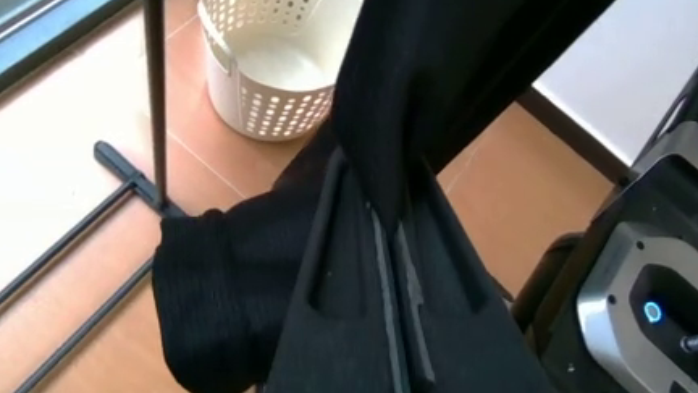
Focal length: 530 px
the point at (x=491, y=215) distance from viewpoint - 1.5 m
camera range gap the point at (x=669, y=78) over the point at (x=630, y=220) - 0.9 m
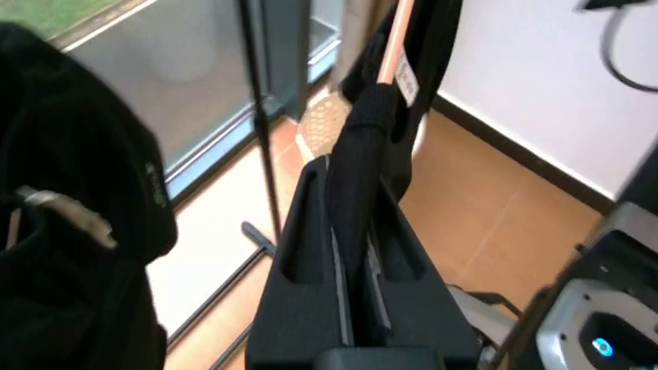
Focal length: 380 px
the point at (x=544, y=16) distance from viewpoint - 1.2 m
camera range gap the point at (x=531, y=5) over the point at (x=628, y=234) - 0.7 m
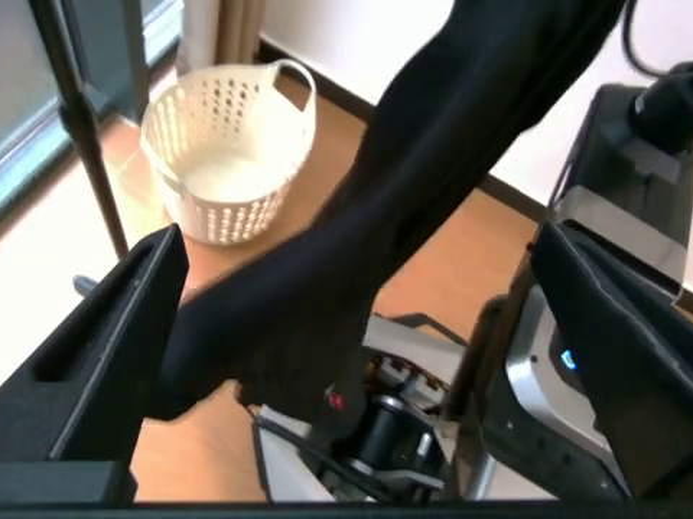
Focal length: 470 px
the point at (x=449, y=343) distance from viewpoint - 1.2 m
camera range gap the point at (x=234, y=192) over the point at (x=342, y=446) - 0.3 m
